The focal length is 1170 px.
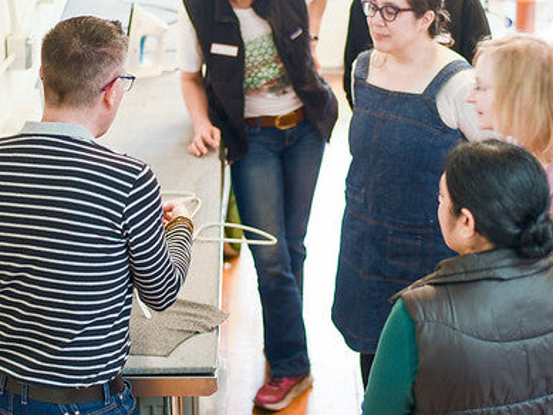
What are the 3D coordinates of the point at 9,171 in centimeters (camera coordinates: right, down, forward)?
(-48, -7, 212)

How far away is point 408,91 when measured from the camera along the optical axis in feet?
9.55

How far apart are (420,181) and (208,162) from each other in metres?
0.75

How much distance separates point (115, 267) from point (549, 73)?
102 cm

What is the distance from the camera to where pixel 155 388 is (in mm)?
2489

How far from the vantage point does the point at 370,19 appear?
2935 mm

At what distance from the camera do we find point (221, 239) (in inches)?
116

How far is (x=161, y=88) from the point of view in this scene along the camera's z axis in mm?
4024

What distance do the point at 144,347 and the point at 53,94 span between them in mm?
631

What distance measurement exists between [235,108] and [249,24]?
0.25 m

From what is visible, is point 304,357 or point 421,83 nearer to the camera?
point 421,83

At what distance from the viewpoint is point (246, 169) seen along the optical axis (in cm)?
355

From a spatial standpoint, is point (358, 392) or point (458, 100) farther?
point (358, 392)

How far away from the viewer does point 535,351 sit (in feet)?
6.54

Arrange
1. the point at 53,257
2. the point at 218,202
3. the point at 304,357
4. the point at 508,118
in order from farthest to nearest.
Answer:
the point at 304,357 → the point at 218,202 → the point at 508,118 → the point at 53,257

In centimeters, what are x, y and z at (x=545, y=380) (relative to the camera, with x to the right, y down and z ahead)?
(47, 30, 202)

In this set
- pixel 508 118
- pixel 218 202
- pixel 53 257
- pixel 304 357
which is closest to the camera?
pixel 53 257

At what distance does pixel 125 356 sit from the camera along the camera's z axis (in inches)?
91.1

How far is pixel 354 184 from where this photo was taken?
3051 mm

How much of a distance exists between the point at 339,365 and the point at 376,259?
1.16 m

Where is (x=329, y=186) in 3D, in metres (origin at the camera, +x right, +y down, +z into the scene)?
(0.26, -0.10, 5.69)

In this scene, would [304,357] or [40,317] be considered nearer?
[40,317]

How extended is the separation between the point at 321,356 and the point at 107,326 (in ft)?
6.65
